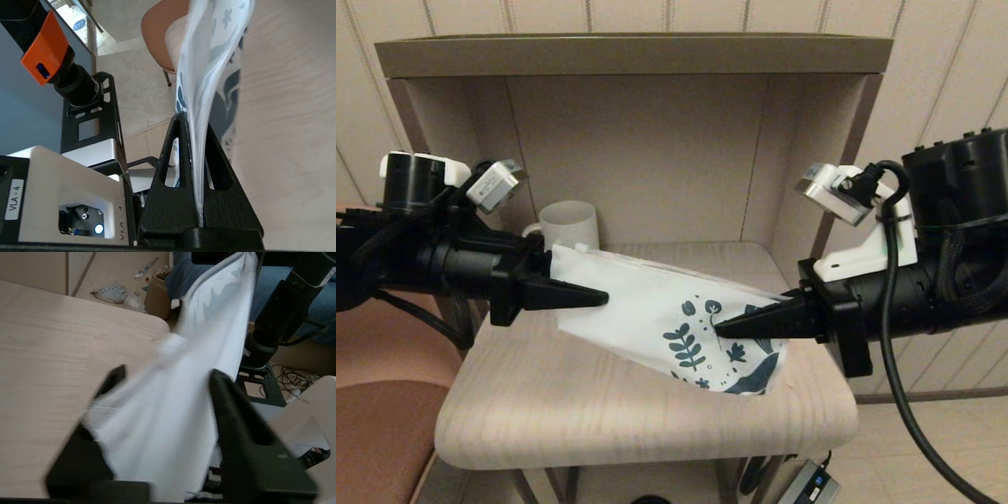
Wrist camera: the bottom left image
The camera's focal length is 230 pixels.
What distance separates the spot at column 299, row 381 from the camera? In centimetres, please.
Around 170.3 centimetres.
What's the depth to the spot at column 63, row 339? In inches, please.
About 12.1 inches from the camera.
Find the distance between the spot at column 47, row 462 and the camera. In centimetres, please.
About 20.3 centimetres from the camera.
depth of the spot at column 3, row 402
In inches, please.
It's roughly 8.8 inches from the lens.
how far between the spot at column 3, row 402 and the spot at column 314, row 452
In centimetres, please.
Around 57.4 centimetres, point to point.
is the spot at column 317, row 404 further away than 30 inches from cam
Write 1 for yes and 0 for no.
0
